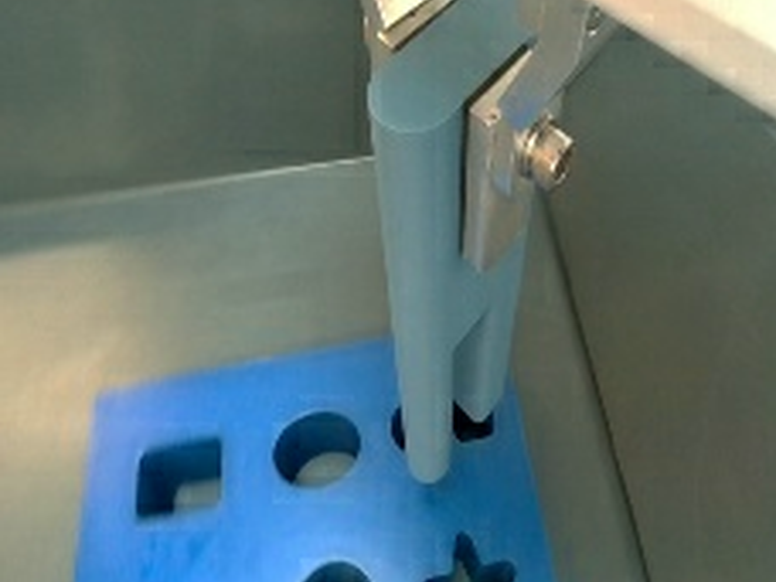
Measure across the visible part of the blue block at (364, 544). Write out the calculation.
Real size ~ 23.1 cm
Edge pixels: (79, 544), (546, 544)
Apparent size = 546 - 79 = 467 px
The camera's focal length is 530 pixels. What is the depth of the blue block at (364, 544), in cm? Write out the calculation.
Distance from the camera = focal length * real size / apparent size = 530 * 23.1 / 467 = 26.2 cm
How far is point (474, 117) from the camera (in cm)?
11.6
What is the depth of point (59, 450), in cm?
32.8
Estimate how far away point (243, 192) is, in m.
0.41
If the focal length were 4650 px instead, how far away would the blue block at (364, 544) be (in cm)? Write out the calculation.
Distance from the camera = focal length * real size / apparent size = 4650 * 23.1 / 467 = 230.0 cm
